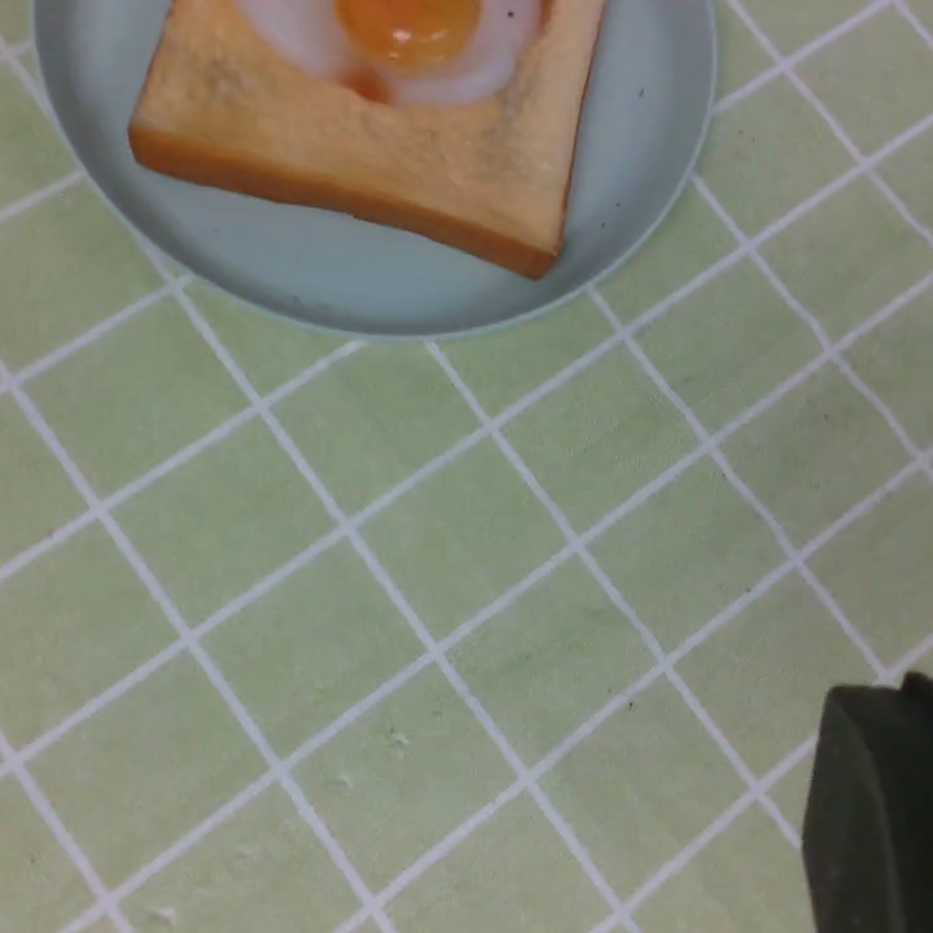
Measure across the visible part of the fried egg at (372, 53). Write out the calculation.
Real span ≈ 6.6 cm
Endpoints: (279, 53), (524, 53)
Span in the image = 524 − 279 = 245 px
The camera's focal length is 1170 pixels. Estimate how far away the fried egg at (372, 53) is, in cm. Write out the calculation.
Distance from the camera = focal length × real span ÷ span in the image = 1170 × 6.6 ÷ 245 = 31.5 cm
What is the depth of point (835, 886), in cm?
10.4
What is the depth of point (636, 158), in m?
0.358
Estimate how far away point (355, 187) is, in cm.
31.2
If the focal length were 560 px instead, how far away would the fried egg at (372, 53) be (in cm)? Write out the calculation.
Distance from the camera = focal length × real span ÷ span in the image = 560 × 6.6 ÷ 245 = 15.1 cm
